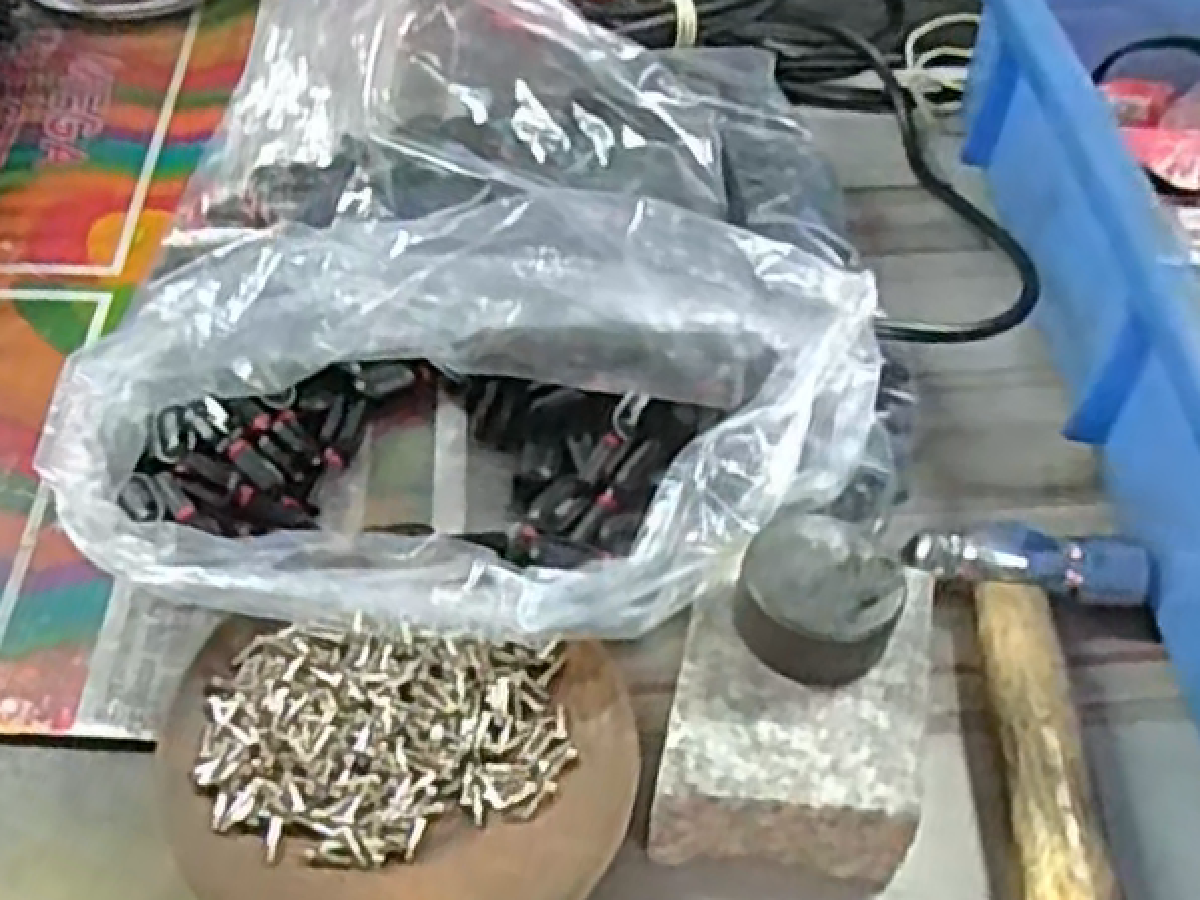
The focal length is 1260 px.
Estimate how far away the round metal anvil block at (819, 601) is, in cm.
31.3
